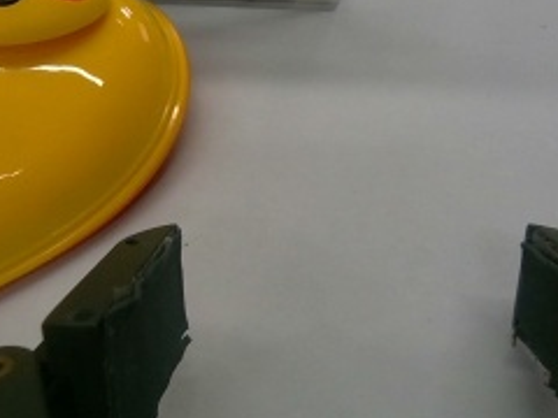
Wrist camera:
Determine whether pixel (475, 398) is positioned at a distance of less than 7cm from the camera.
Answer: no
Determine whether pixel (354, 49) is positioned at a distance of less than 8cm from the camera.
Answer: no
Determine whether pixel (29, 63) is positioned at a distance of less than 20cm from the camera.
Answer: yes
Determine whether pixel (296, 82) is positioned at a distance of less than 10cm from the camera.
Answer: no
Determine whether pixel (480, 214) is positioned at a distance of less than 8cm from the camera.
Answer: no
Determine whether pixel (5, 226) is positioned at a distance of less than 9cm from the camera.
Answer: no
